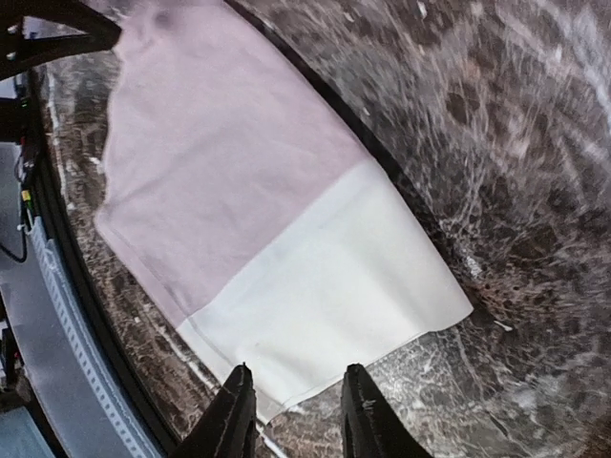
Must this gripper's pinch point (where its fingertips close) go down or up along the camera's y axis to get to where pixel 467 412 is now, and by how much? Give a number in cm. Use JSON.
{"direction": "down", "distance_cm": 3.4}

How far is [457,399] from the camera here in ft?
0.41

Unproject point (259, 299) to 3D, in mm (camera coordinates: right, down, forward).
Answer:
(-20, 37, 169)

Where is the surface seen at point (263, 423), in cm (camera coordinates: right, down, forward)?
(-2.1, 12.1, 17.9)

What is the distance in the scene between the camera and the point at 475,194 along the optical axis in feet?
0.38

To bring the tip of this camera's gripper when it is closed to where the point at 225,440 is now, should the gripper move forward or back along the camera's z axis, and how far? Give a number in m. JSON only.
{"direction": "back", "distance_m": 0.029}

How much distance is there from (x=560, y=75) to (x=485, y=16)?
0.04 m

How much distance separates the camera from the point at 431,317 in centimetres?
12.6

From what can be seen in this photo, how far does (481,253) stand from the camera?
117 mm

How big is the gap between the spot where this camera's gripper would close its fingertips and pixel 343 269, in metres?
0.06

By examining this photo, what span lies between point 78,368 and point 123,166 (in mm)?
264

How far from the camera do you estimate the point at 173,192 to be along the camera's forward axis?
19.5 centimetres

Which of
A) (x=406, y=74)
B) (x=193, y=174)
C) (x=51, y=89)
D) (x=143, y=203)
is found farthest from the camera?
(x=51, y=89)

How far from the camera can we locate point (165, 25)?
0.19 m

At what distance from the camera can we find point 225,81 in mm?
169

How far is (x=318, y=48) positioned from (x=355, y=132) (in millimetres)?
48

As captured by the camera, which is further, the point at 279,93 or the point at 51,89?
the point at 51,89

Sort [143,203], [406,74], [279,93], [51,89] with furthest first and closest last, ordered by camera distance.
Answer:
[51,89] → [143,203] → [279,93] → [406,74]

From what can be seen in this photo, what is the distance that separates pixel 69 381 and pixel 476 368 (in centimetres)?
46.7

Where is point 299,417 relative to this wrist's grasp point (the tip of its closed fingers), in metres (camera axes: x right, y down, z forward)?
(0.001, 0.055, 0.071)

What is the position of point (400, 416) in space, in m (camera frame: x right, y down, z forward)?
(0.051, 0.092, 0.137)

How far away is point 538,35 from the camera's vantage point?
3.70 inches

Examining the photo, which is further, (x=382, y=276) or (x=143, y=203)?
(x=143, y=203)

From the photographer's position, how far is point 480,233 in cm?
11.7

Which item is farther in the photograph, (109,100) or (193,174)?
(109,100)

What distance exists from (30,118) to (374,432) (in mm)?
490

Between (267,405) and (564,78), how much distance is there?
22.4cm
